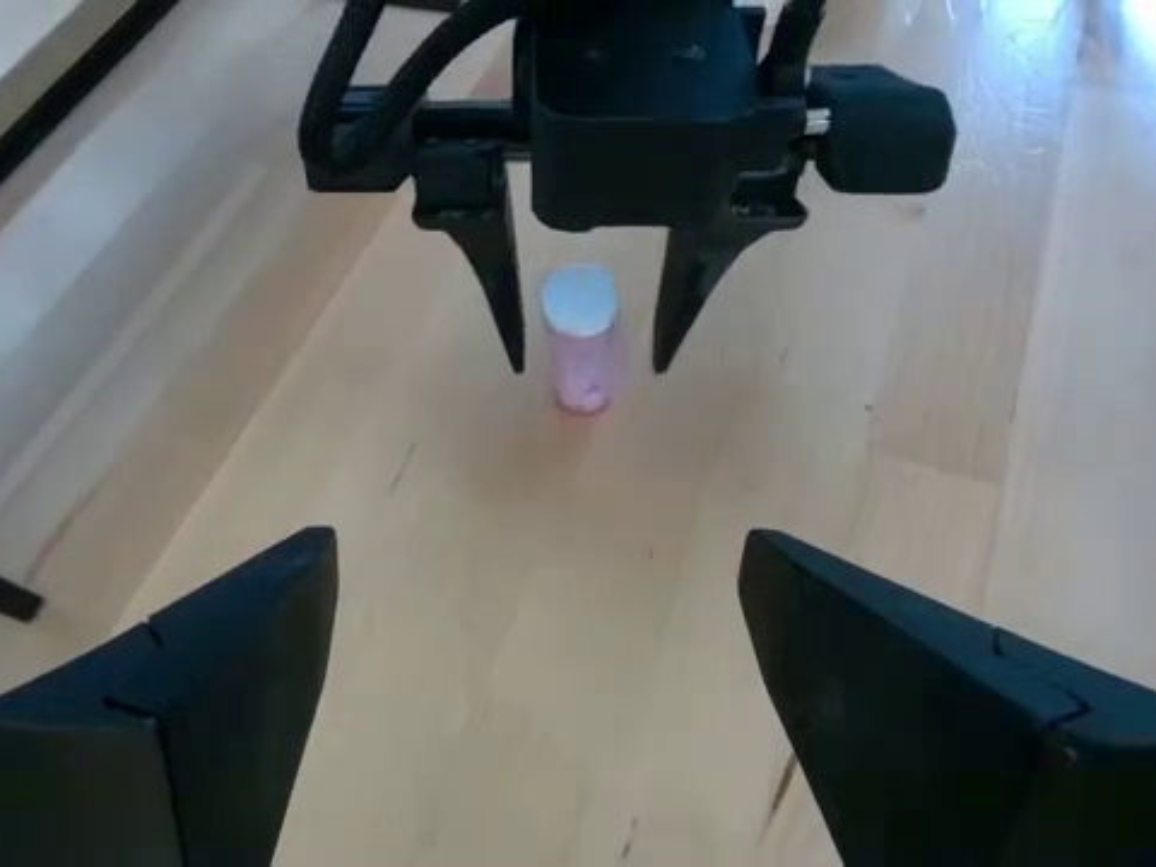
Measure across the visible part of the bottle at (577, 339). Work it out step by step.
Physical span ≈ 2.3 cm
Opposite edges: (548, 343), (615, 335)
Span in pixels = √((615 - 548)² + (343 - 335)²) = 67 px
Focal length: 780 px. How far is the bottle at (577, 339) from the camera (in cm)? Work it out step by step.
Distance from the camera = focal length × physical span / span in pixels = 780 × 2.3 / 67 = 26.8 cm
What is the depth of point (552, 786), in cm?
24.7
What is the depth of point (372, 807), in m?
0.252
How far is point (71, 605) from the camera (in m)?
0.306
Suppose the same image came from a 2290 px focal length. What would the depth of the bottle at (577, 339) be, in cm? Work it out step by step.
Distance from the camera = focal length × physical span / span in pixels = 2290 × 2.3 / 67 = 78.6 cm
